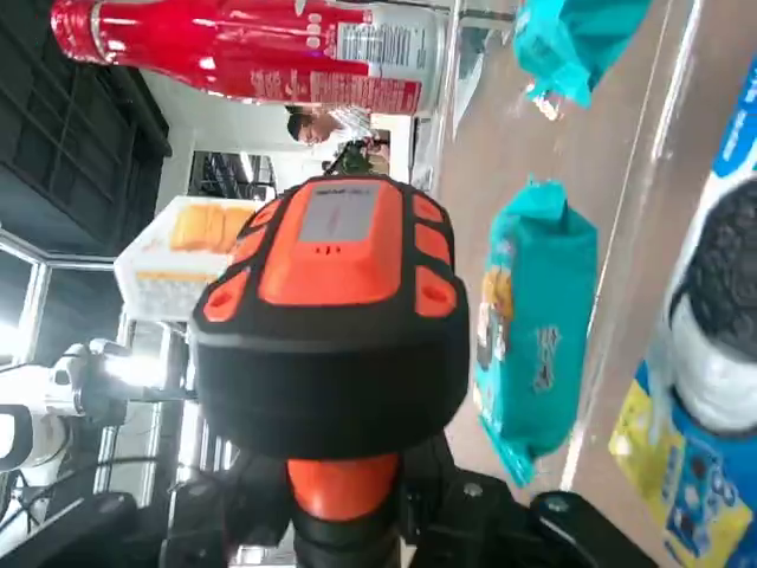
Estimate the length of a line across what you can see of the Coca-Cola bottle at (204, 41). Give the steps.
Physical size: about 18.5 cm
Endpoints: (53, 28), (440, 63)
Size in the image = sqrt((440 - 53)^2 + (63 - 28)^2) = 389 px
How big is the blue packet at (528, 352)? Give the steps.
Physical size: about 12.1 cm
Endpoints: (511, 475), (554, 181)
Size in the image = sqrt((554 - 511)^2 + (475 - 181)^2) = 297 px
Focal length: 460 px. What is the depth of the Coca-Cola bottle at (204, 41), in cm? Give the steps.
Distance = focal length * physical size / size in the image = 460 * 18.5 / 389 = 21.9 cm
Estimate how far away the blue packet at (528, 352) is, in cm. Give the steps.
Distance = focal length * physical size / size in the image = 460 * 12.1 / 297 = 18.7 cm
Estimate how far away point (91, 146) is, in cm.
440.9
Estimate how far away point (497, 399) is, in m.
0.189
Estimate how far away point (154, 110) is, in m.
5.410
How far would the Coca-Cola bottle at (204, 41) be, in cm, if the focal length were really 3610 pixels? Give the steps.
Distance = focal length * physical size / size in the image = 3610 * 18.5 / 389 = 171.7 cm
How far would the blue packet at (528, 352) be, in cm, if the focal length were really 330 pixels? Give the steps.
Distance = focal length * physical size / size in the image = 330 * 12.1 / 297 = 13.4 cm
